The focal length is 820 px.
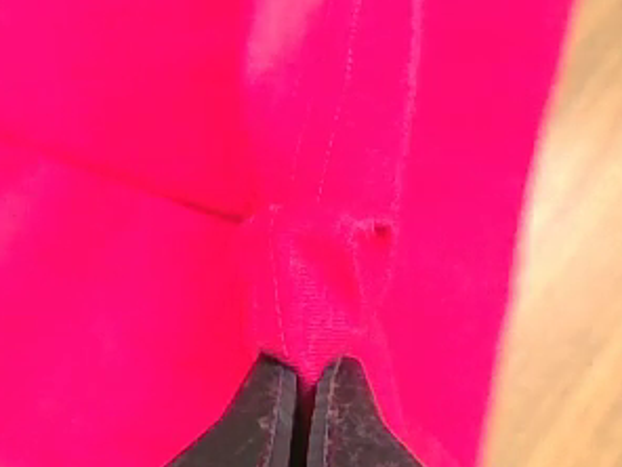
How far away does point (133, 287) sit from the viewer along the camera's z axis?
265mm

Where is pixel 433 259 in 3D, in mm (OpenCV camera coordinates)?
(43, 9, 285)

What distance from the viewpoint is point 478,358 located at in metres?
0.291

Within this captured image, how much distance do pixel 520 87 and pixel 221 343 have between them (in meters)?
0.139

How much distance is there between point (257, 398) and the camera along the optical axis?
0.379 ft

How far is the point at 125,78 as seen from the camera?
0.871ft

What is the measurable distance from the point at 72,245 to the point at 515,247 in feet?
0.503

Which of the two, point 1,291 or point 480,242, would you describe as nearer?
point 1,291

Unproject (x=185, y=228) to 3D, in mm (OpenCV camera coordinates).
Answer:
(-40, -1, 268)

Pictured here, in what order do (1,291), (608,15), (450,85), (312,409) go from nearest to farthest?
(312,409) → (1,291) → (450,85) → (608,15)

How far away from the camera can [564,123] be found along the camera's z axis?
30.3cm

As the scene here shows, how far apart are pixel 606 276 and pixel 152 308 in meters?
0.167

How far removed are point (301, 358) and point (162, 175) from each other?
5.86 inches

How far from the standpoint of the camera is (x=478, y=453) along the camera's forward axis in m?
0.291

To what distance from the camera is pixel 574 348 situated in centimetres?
30.1

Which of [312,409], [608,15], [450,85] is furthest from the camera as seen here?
[608,15]

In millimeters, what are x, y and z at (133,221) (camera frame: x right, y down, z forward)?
(-56, -3, 265)

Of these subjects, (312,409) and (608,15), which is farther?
(608,15)

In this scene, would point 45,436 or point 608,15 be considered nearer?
point 45,436

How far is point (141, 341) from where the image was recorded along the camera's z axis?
0.263m

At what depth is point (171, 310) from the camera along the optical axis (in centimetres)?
26.6

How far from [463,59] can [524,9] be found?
0.103 feet
